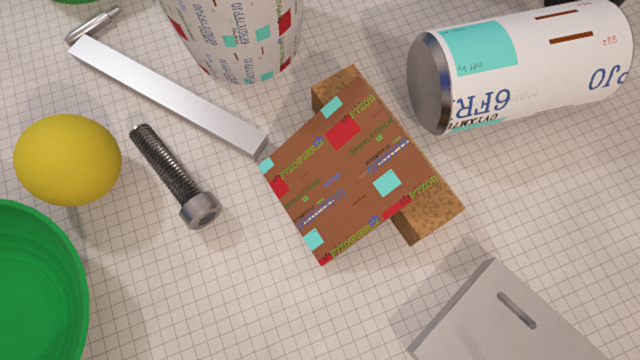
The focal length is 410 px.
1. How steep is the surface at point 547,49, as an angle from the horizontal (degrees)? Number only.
17
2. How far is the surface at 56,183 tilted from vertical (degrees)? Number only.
39
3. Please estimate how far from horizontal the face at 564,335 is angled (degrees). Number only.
0
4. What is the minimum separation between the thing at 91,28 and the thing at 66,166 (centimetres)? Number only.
8
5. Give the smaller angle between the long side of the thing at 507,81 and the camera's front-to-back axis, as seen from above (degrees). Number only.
76
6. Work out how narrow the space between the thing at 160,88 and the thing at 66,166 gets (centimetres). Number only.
4
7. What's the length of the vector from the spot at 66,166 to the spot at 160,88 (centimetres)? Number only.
9
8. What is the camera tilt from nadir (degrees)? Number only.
19
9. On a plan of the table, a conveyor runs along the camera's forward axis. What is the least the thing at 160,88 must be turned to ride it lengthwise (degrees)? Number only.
60
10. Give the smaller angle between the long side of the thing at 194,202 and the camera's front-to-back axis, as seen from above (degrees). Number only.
41
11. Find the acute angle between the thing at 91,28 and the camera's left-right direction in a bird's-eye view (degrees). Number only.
43
